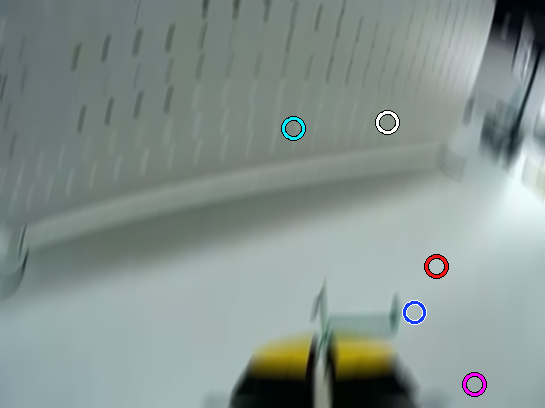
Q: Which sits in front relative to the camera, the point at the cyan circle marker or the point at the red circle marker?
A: The point at the red circle marker is the nearer one.
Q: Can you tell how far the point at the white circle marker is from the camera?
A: That's 31.6cm.
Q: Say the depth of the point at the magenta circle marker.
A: Somewhere near 10.5cm.
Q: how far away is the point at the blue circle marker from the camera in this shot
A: Around 16.2cm.
